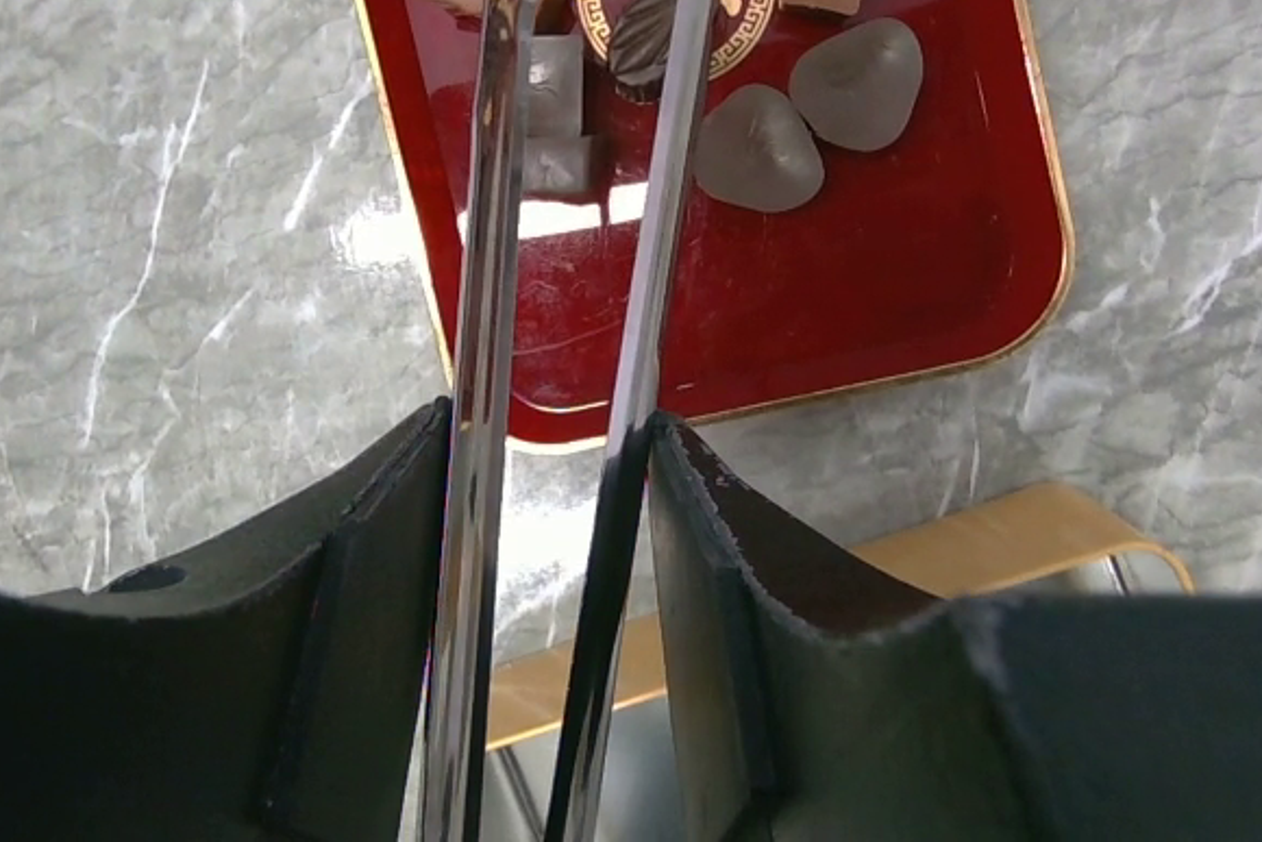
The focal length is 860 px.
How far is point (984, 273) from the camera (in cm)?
23.2
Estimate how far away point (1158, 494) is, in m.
0.234
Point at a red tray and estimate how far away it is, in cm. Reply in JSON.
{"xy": [928, 259], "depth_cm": 23.4}
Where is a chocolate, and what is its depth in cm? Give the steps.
Location: (856, 85)
Endpoints: (806, 118), (923, 60)
Span in pixels = √((923 - 806)² + (118 - 60)²) = 131 px
Physical span ≈ 3.2 cm
Depth = focal length × physical span / span in pixels = 860 × 3.2 / 131 = 21.0 cm
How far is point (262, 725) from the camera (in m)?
0.064
